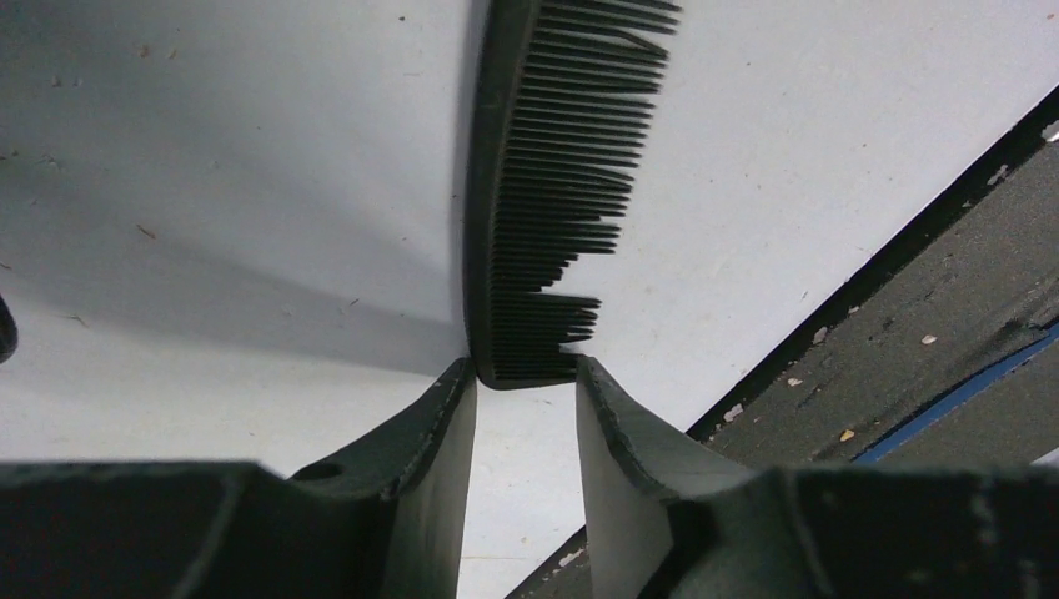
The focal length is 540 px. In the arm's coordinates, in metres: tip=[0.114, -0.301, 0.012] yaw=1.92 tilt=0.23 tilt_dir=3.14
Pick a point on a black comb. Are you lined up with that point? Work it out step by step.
Black comb: pixel (571, 68)
Spot straight below the gripper: (527, 368)
Offset right in the image ≈ 0.010 m
Offset up in the image ≈ 0.079 m
Image right, in the arm's axes = (cos(yaw), sin(yaw)) = (cos(1.92), sin(1.92)) = (-0.342, 0.940)
Image up, in the arm's axes = (-sin(yaw), cos(yaw)) = (-0.940, -0.342)
Move = offset right × image right + offset up × image up = 0.010 × (-0.342, 0.940) + 0.079 × (-0.940, -0.342) = (-0.078, -0.018) m
Target = tip + move = (0.114, -0.301) + (-0.078, -0.018) = (0.036, -0.319) m
Length of the move = √((-0.078)² + (-0.018)²) = 0.080 m
Lined up (within 0.02 m)? 0.080 ≥ 0.02, so no
